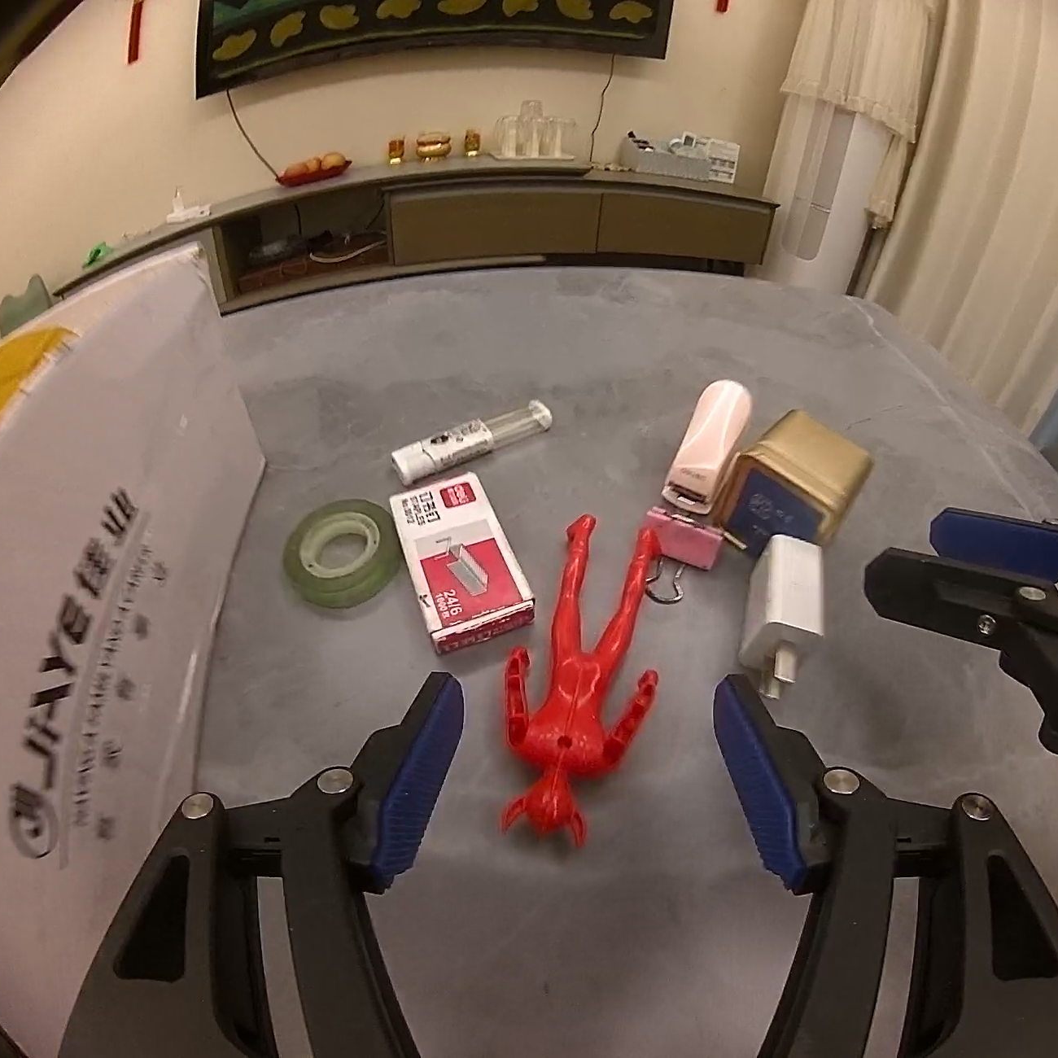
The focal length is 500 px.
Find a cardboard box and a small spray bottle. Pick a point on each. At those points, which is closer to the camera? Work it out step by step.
Cardboard box: pixel (472, 589), depth: about 16.8 cm
Small spray bottle: pixel (472, 439), depth: about 22.6 cm
Depths: 16.8 < 22.6
Closer to the camera: cardboard box
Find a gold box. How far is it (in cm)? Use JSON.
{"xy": [802, 475], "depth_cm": 17.8}
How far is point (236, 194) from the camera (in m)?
0.974
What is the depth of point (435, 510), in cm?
18.9
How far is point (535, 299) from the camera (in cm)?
36.1
